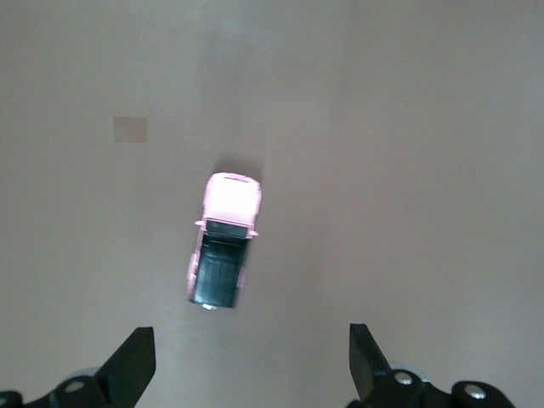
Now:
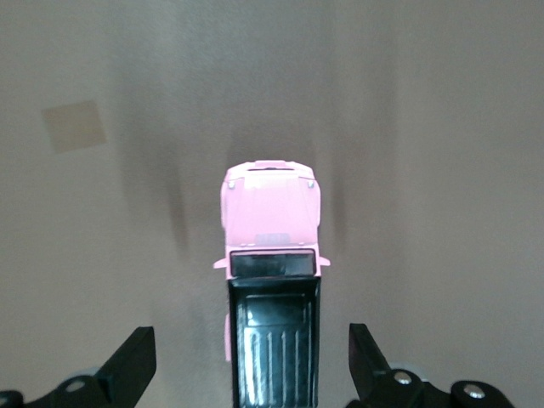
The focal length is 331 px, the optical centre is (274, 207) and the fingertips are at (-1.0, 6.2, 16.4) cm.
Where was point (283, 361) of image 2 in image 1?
[221, 278]
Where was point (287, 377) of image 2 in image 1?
[221, 287]
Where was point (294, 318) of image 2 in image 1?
[231, 257]
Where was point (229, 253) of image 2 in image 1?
[206, 218]
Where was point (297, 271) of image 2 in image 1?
[238, 234]
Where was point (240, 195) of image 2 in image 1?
[216, 189]
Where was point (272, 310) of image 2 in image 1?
[222, 250]
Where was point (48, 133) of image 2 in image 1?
[114, 130]
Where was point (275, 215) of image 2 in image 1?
[234, 204]
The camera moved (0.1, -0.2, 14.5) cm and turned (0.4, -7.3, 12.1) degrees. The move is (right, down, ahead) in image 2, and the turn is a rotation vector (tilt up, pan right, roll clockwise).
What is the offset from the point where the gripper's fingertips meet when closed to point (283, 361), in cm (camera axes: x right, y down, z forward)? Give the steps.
In image 1: (221, 278)
Lens distortion: small
Without the rotation = (221, 278) rotated by (-0.4, 7.3, -12.1) degrees = (279, 285)
Parallax in y = 285 - 361 = -76 px
Pixels from centre = 285 - 207 = 78 px
Depth = (focal length × move down - pixels from centre × move ahead) / parallax = (331 × (-0.2) - 78 × 14.5) / (-76) = (-66.2 - 1131) / (-76) = -1197.2 / (-76) = 15.8 cm
Right of the camera = (x - centre x) × depth / focal length = (283 - 274) × 15.8 / 331 = 0.4 cm
Down from the camera = (y - centre y) × depth / focal length = (361 - 207) × 15.8 / 331 = 7.4 cm
From the fingertips = (right, down, depth) - fingertips = (0.4, 7.4, 15.8) - (-1.0, 6.2, 16.4) = (1.4, 1.2, -0.6) cm
Would closing now pinch that exact spot? maybe
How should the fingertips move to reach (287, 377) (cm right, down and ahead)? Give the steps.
In image 1: (221, 287)
Lens distortion: small
Without the rotation = (221, 287) rotated by (-0.4, 7.3, -12.1) degrees = (281, 294)
Parallax in y = 294 - 377 = -83 px
Pixels from centre = 294 - 207 = 87 px
Depth = (focal length × move down - pixels from centre × move ahead) / parallax = (331 × (-0.2) - 87 × 14.5) / (-83) = (-66.2 - 1261.5) / (-83) = -1327.7 / (-83) = 16.0 cm
Right of the camera = (x - centre x) × depth / focal length = (287 - 274) × 16.0 / 331 = 0.6 cm
Down from the camera = (y - centre y) × depth / focal length = (377 - 207) × 16.0 / 331 = 8.2 cm
From the fingertips = (right, down, depth) - fingertips = (0.6, 8.2, 16.0) - (-1.0, 6.2, 16.4) = (1.6, 2.0, -0.4) cm
Would closing now pinch that exact spot? no
